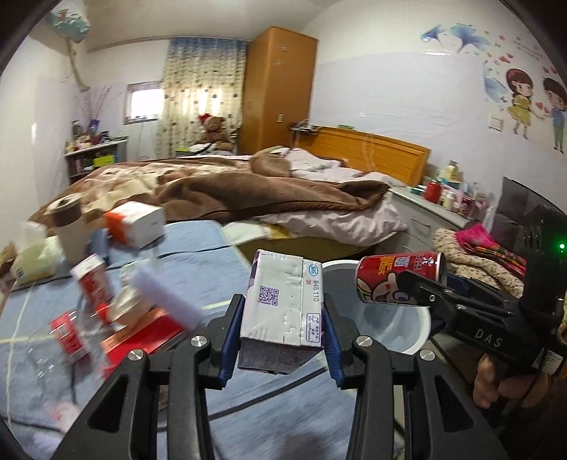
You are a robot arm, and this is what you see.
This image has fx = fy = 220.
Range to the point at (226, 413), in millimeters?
around 169 mm

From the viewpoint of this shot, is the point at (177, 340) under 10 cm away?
nope

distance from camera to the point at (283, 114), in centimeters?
around 191.2 cm

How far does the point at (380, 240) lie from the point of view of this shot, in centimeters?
around 89.1 cm

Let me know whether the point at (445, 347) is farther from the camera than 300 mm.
yep

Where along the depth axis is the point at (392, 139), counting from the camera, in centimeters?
around 118.0 cm

